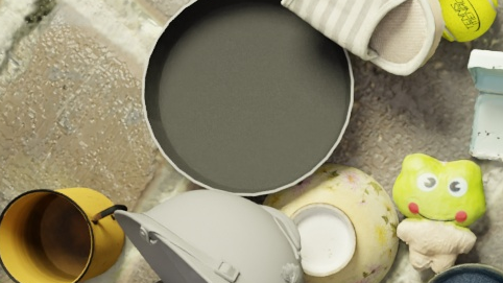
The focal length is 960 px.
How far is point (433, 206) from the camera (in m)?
0.913
